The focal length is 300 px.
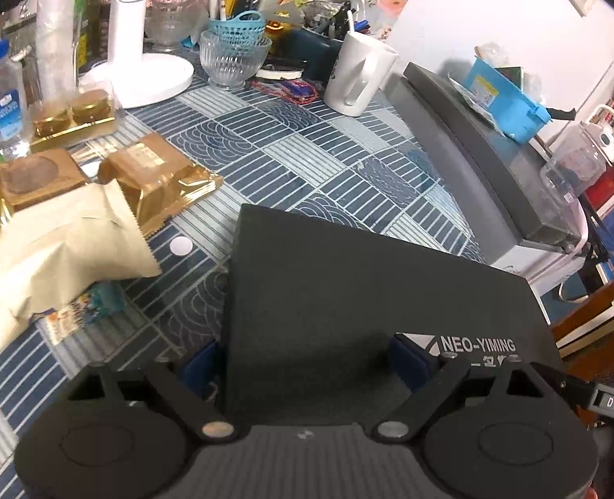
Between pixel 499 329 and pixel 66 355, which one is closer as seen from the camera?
pixel 66 355

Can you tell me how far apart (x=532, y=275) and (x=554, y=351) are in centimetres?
44.3

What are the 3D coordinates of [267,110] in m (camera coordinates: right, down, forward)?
(-0.052, -0.185, 0.364)

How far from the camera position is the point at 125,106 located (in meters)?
0.283

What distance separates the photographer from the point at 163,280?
7.68 inches

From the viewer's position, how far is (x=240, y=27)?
35.7 centimetres

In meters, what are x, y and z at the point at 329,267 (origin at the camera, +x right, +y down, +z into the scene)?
(0.014, 0.011, 0.180)

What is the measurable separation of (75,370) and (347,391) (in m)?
0.169

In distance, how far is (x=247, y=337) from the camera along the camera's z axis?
13.4cm

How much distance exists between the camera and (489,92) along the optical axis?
52.6cm

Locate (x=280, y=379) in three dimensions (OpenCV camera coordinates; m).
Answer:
(-0.012, 0.058, 0.126)

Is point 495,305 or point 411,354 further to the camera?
point 495,305

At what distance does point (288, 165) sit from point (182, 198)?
0.127 meters

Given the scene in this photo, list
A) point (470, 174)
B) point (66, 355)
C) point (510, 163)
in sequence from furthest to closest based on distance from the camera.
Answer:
1. point (470, 174)
2. point (510, 163)
3. point (66, 355)

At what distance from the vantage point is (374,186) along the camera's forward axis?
0.337 m

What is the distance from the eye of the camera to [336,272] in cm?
17.9

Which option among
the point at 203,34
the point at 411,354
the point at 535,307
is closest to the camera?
the point at 411,354

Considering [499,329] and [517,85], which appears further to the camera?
[517,85]

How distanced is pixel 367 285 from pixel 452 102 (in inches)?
21.15

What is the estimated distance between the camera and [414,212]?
0.336 m

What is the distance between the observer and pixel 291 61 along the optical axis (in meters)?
0.404

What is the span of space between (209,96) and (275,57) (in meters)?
0.159

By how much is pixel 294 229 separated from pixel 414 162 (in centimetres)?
29.9
